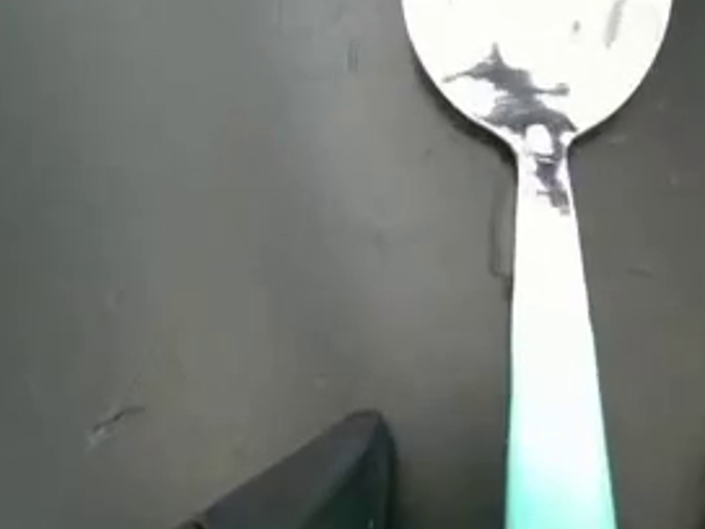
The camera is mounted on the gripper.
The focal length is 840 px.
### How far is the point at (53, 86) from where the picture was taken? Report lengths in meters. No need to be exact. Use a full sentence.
Measured from the camera, the point at (53, 86) is 0.13 meters away.

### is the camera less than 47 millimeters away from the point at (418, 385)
no

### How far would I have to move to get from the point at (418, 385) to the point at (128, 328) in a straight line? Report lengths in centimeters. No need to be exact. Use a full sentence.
Between the point at (418, 385) and the point at (128, 328), the distance is 4 centimeters.

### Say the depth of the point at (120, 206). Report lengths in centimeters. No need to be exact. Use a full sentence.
From the lens, the point at (120, 206) is about 12 centimeters away.

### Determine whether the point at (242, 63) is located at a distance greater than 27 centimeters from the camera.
no

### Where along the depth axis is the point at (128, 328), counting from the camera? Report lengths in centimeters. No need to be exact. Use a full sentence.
Looking through the camera, the point at (128, 328) is about 12 centimeters away.

